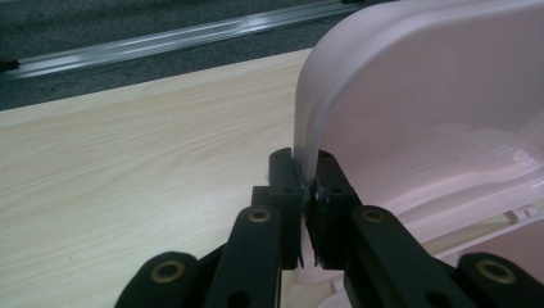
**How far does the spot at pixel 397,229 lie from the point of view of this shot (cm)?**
roughly 6.7 centimeters

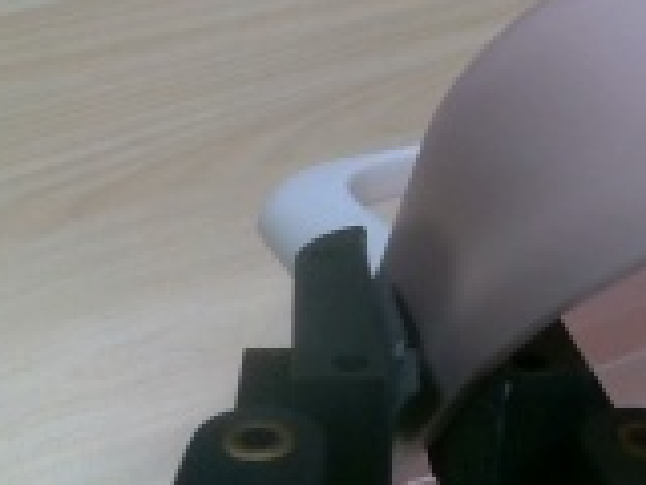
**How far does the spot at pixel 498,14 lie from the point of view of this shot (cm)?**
roughly 39.4 centimeters

